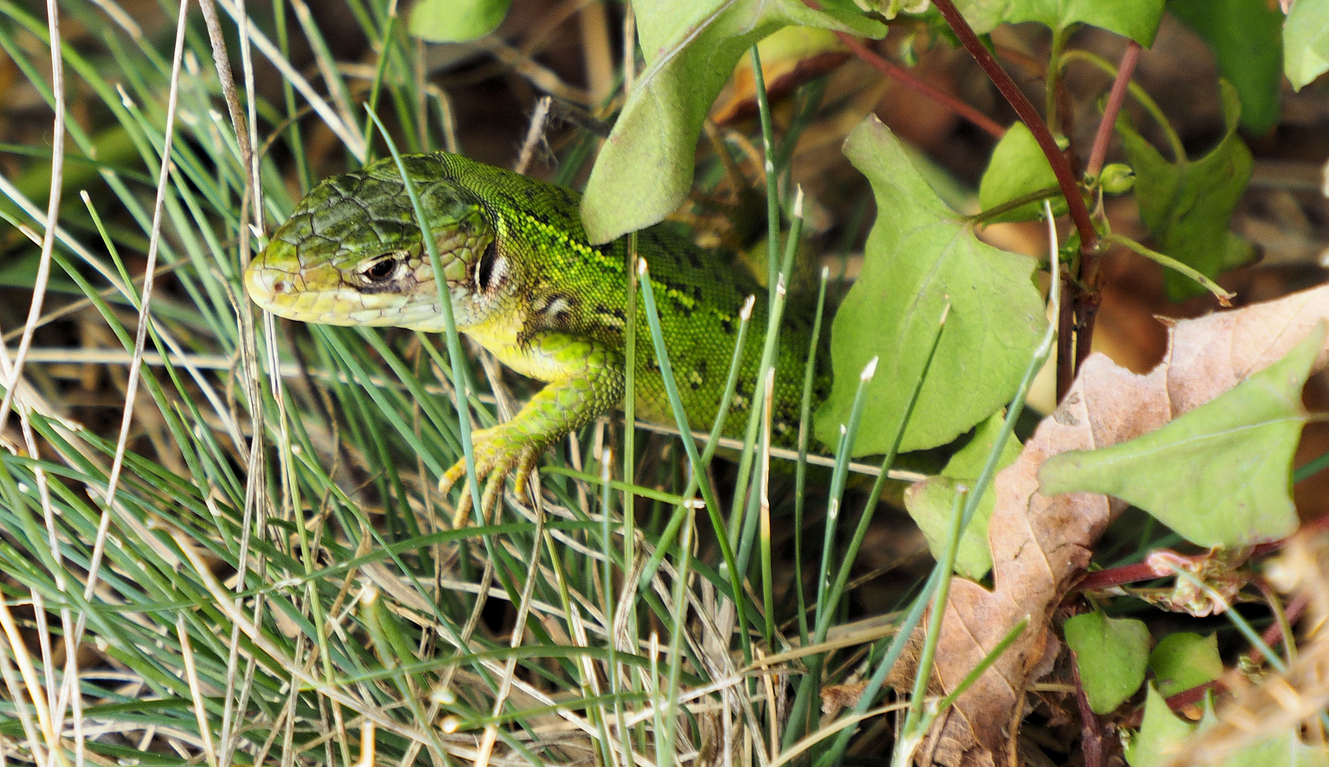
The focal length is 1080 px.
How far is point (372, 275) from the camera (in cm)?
10.5
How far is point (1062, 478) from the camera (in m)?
0.072
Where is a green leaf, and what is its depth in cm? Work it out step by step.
Position in the image: (915, 305)
Endpoints: (875, 117), (936, 444)
Size in the image = sqrt((936 - 875)^2 + (444 - 117)^2) = 333 px
Physical size ≈ 2.8 cm
Depth = focal length * physical size / size in the image = 1080 * 2.8 / 333 = 9.1 cm
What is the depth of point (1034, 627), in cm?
8.5
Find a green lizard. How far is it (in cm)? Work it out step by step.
Position in the image: (524, 300)
Endpoints: (285, 224), (823, 392)
Size in the image = sqrt((823 - 285)^2 + (392 - 224)^2) = 564 px
Physical size ≈ 5.8 cm
Depth = focal length * physical size / size in the image = 1080 * 5.8 / 564 = 11.1 cm
